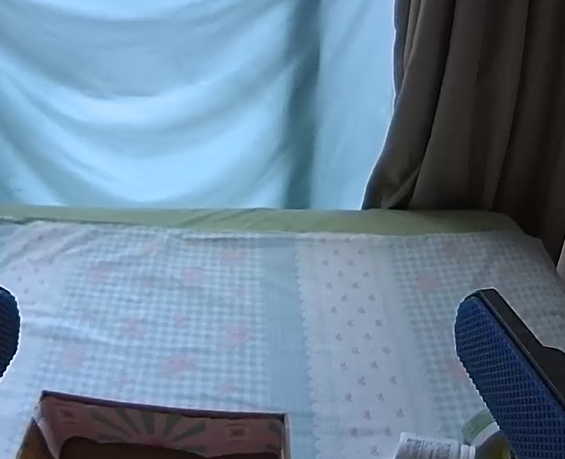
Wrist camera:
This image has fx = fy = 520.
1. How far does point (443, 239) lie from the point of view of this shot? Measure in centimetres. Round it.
103 cm
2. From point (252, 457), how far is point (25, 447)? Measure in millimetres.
291 mm
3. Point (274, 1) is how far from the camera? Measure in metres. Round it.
1.07 m
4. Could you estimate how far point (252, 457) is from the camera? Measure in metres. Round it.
0.65 m
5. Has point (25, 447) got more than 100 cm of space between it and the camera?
Nope
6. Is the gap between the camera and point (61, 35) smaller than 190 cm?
Yep
